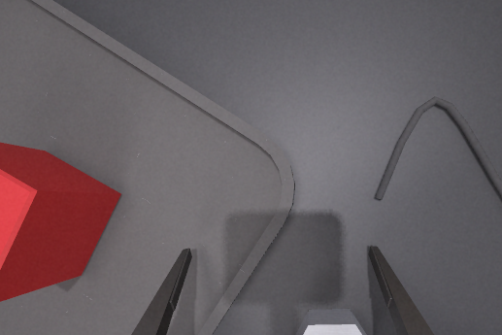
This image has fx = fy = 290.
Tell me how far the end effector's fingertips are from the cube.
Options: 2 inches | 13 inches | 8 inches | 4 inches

4 inches

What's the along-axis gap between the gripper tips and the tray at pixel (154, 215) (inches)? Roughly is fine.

1 inch

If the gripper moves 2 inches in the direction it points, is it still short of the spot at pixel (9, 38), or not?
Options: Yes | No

Yes

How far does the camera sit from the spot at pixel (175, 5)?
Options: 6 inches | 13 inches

6 inches

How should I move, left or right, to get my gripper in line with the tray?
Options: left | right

left

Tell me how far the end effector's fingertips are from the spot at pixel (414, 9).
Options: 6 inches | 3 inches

6 inches

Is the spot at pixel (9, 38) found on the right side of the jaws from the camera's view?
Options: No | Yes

No

